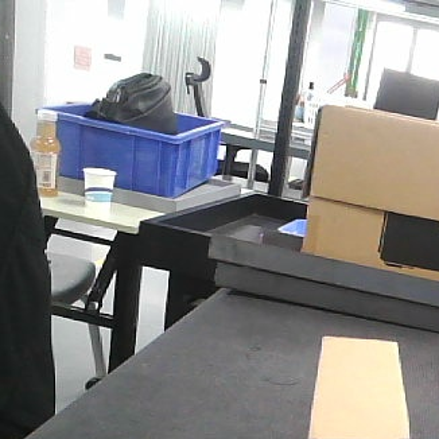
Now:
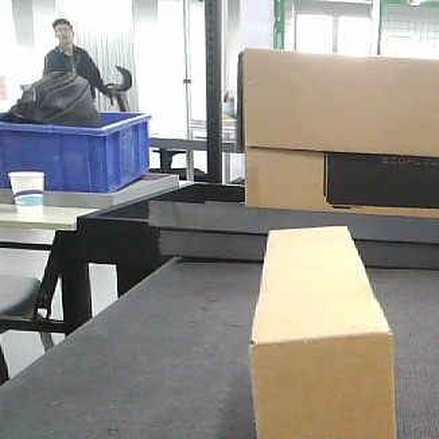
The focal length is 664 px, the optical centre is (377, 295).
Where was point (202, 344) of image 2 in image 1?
[241, 401]
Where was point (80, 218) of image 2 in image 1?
[142, 223]
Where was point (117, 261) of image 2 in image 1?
[171, 269]
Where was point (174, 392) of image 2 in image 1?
out of view
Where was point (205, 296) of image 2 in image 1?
[250, 342]
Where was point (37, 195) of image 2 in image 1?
[106, 193]
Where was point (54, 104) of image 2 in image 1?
[135, 106]
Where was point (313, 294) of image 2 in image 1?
out of view
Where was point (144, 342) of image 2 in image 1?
[188, 391]
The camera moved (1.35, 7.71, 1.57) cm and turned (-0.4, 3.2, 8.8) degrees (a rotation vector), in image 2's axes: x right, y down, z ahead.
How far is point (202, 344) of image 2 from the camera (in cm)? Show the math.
Same point in image 1: (241, 401)
Lens distortion: small
With the camera's turn undone = (241, 401) rotated by (0.4, -3.2, -8.8) degrees = (220, 420)
Shift in y = 420 - 344 = 76 px
Pixels from centre = 420 - 295 = 125 px
Depth = (focal length · move down - pixels from centre · move ahead) / shift = (664 · 7.71 - 125 · 1.57) / 76 = (5119.44 - 196.25) / 76 = 4923.19 / 76 = 64.8 cm
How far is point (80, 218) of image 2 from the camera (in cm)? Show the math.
Same point in image 1: (142, 223)
Lens distortion: small
With the camera's turn undone = (142, 223) rotated by (0.4, -3.2, -8.8) degrees = (90, 257)
Shift in y = 257 - 218 = 39 px
Pixels from centre = 257 - 295 = -38 px
Depth = (focal length · move down - pixels from centre · move ahead) / shift = (664 · 7.71 - (-38) · 1.57) / 39 = (5119.44 - (-59.66)) / 39 = 5179.1 / 39 = 132.8 cm
